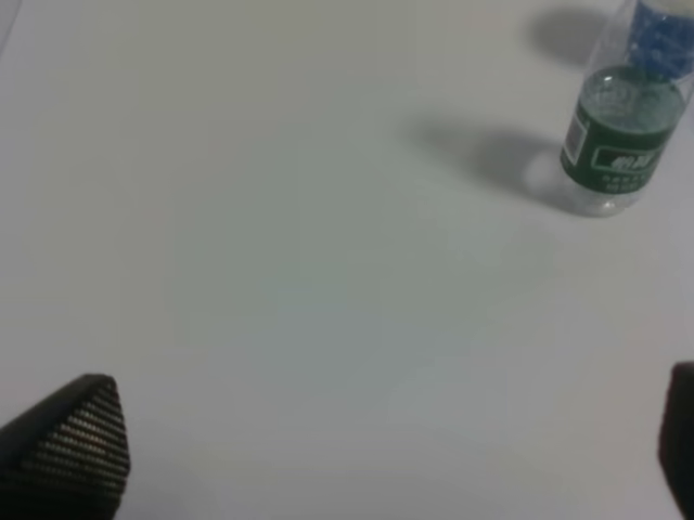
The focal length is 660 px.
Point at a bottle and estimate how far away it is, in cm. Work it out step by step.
Pixel: (637, 89)
Endpoints: (582, 89), (678, 119)
Size in the image = √((678 - 582)² + (119 - 89)²) = 101 px
Real size ≈ 5.5 cm
Distance from the camera = focal length · real size / size in the image = 660 · 5.5 / 101 = 35.9 cm
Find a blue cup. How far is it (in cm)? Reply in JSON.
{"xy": [662, 38], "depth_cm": 34.7}
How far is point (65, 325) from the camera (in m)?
0.382
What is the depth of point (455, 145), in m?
0.468
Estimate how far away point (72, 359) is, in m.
0.368
